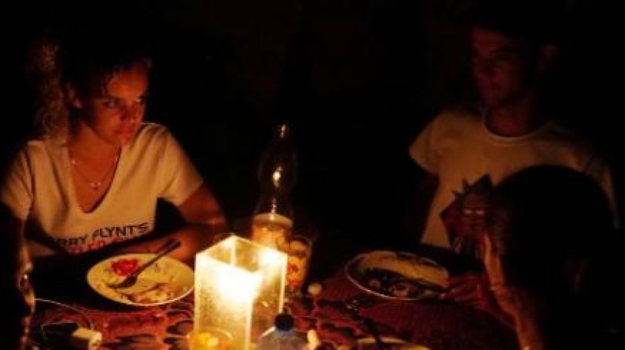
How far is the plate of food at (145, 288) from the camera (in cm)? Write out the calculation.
Edge pixels: (86, 280), (193, 280)
True size across the line of sight ≈ 35.0 cm
Apparent size = 193 - 86 = 107 px
Focal length ≈ 860 px
Depth = focal length * true size / apparent size = 860 * 35.0 / 107 = 281.3 cm
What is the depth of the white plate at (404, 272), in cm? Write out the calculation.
Edge pixels: (344, 270), (450, 281)
True size across the line of sight ≈ 37.5 cm
Apparent size = sqrt((450 - 344)^2 + (281 - 270)^2) = 107 px
Depth = focal length * true size / apparent size = 860 * 37.5 / 107 = 301.4 cm
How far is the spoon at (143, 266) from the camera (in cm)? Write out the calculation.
Edge pixels: (117, 288), (178, 238)
True size across the line of sight ≈ 26.2 cm
Apparent size = sqrt((178 - 117)^2 + (288 - 238)^2) = 79 px
Depth = focal length * true size / apparent size = 860 * 26.2 / 79 = 285.2 cm
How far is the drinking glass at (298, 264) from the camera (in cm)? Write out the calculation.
Edge pixels: (302, 234), (292, 294)
True size across the line of sight ≈ 19.6 cm
Apparent size = sqrt((302 - 292)^2 + (294 - 234)^2) = 61 px
Depth = focal length * true size / apparent size = 860 * 19.6 / 61 = 276.3 cm
